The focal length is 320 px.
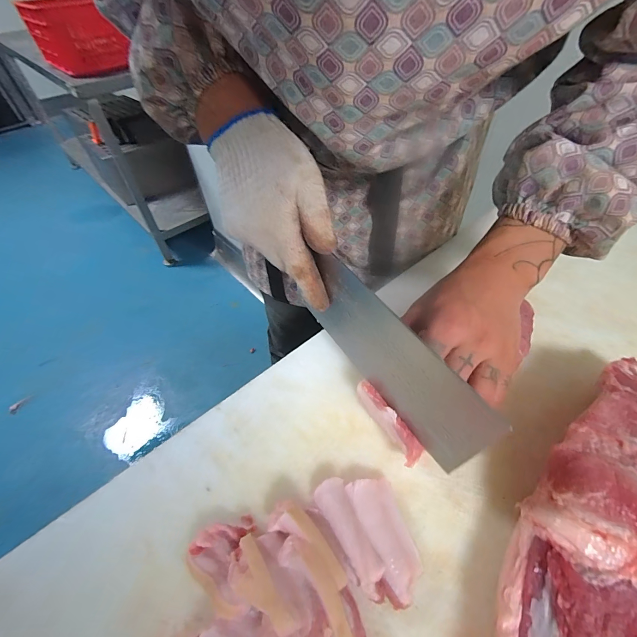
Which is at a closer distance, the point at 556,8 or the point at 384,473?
the point at 556,8

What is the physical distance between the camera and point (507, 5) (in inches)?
6.32

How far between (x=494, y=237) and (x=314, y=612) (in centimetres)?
32.1

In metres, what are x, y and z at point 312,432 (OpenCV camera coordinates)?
(-0.006, 0.113, 0.318)

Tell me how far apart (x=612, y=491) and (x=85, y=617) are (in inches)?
15.11

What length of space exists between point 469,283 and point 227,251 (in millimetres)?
1431

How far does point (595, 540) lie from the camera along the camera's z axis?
8.05 inches

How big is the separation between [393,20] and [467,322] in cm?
20.0

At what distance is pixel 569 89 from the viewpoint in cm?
26.6

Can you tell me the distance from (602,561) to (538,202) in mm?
258

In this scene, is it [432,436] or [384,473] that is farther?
[384,473]

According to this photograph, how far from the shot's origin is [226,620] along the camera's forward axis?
21.7cm

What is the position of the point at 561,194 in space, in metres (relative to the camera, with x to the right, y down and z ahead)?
(0.193, -0.099, 0.255)

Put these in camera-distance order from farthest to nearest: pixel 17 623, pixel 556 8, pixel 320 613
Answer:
pixel 17 623 → pixel 320 613 → pixel 556 8

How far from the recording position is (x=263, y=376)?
361 millimetres

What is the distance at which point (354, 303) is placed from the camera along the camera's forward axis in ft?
0.893

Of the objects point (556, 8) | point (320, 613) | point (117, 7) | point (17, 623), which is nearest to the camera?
point (556, 8)

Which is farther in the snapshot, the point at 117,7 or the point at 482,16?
the point at 117,7

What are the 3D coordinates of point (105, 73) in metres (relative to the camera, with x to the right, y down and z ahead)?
(-0.784, -0.903, 1.176)

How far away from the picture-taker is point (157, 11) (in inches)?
9.27

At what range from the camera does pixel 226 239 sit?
1506mm

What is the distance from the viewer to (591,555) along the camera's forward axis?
202 millimetres

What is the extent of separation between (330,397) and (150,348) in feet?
4.274
